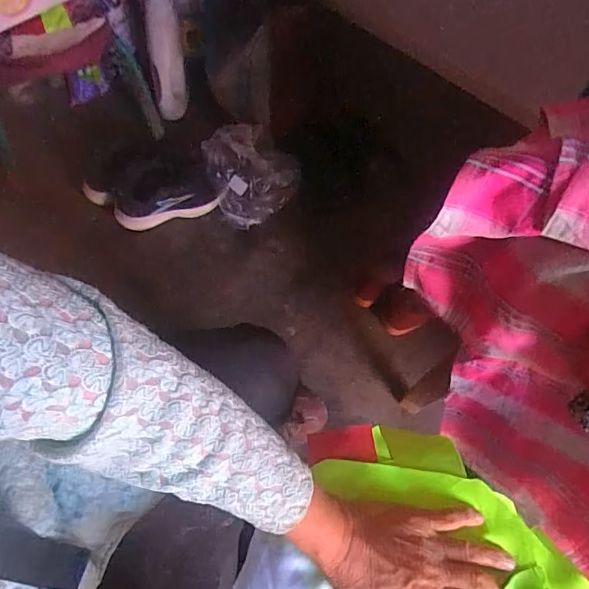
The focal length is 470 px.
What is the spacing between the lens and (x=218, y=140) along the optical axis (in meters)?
0.948

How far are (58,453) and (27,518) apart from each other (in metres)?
0.126

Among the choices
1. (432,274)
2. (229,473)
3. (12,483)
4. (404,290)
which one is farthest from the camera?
(404,290)

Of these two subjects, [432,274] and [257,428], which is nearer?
[257,428]

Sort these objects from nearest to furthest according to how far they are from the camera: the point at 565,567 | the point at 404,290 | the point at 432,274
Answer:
the point at 565,567
the point at 432,274
the point at 404,290

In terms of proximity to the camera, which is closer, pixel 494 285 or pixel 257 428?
pixel 257 428

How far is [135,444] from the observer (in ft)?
1.012

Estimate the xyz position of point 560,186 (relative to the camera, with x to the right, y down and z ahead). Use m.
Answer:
(0.233, -0.095, 0.419)

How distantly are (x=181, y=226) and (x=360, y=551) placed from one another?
77.2cm

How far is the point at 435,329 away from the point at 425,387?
5.52 inches

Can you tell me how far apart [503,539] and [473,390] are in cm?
28.6

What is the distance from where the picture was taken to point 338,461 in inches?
17.62

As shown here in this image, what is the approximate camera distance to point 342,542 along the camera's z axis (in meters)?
0.377

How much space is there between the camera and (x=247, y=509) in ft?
1.153

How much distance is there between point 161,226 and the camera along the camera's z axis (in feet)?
3.285

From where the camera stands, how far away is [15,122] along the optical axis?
93.8 cm

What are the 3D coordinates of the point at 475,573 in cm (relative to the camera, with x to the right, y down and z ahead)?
(14.9, 22.9, 39.5)

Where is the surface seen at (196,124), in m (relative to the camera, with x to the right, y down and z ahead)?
(-0.254, -0.440, 1.201)

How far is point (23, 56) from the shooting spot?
0.853 m

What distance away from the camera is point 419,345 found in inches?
36.69

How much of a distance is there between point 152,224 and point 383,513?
30.40 inches

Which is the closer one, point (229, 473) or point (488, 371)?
point (229, 473)

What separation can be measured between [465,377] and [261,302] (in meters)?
0.446
